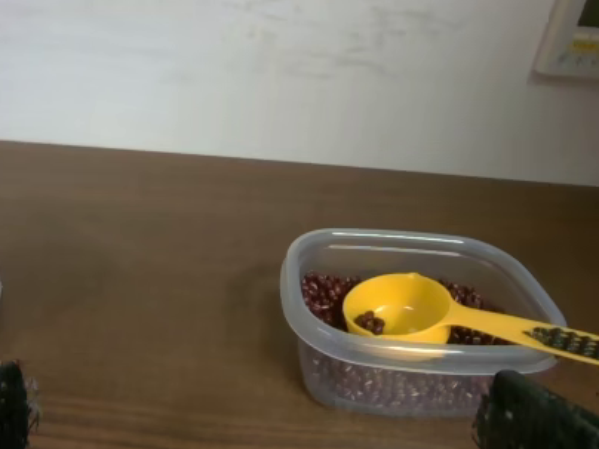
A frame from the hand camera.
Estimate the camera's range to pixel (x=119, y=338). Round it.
Somewhere near 33 centimeters.
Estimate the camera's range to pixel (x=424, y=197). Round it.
Somewhere near 59 centimeters.
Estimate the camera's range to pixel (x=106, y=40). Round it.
Somewhere near 54 centimeters.
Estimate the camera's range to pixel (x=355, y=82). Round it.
Somewhere near 58 centimeters.
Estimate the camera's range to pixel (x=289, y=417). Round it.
Somewhere near 29 centimeters.
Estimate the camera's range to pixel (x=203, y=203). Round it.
Somewhere near 51 centimeters.
